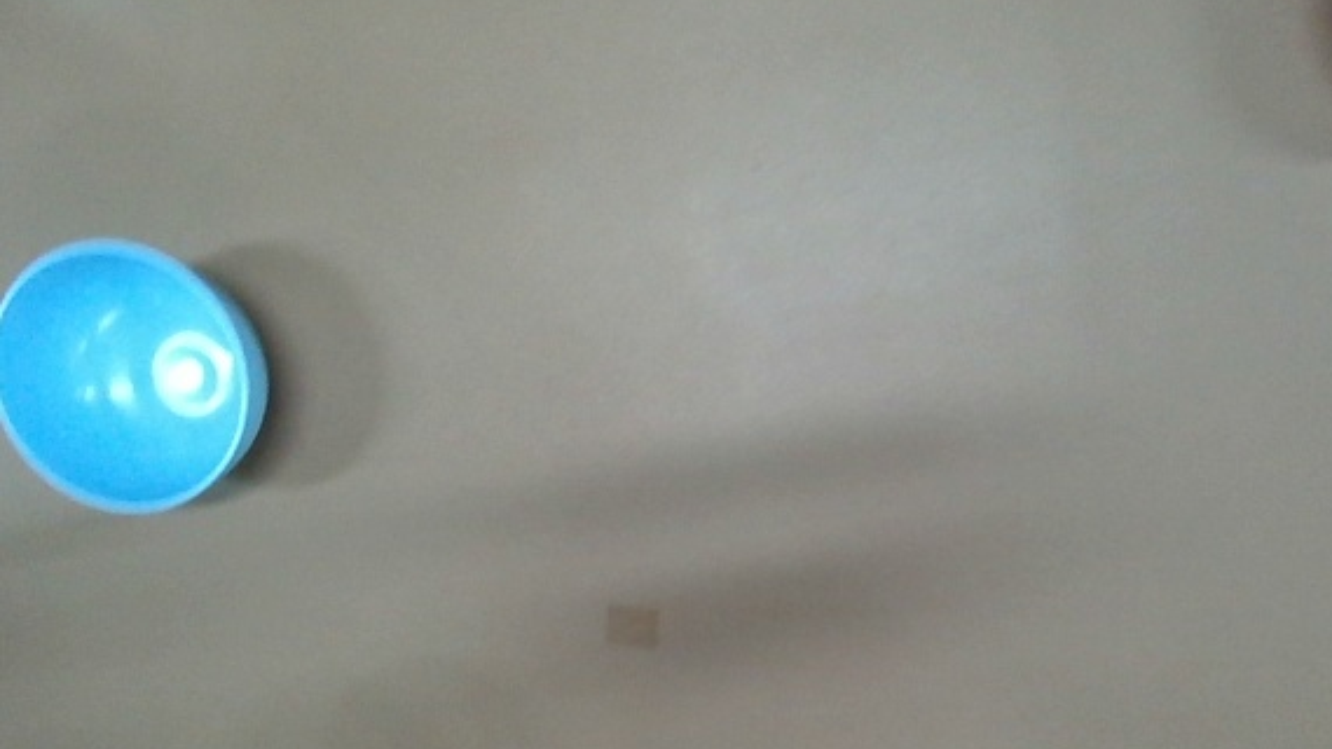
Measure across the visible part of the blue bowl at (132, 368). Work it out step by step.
Physical span ≈ 13.9 cm
Opposite edges: (133, 244), (133, 511)
Apparent span = 511 - 244 = 267 px
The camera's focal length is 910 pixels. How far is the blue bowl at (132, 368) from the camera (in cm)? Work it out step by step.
Distance = focal length × physical span / apparent span = 910 × 13.9 / 267 = 47.4 cm
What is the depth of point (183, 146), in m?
0.490
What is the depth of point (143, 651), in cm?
54.1
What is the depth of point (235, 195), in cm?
49.3
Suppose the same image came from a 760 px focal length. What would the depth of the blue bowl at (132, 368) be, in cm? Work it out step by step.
Distance = focal length × physical span / apparent span = 760 × 13.9 / 267 = 39.6 cm
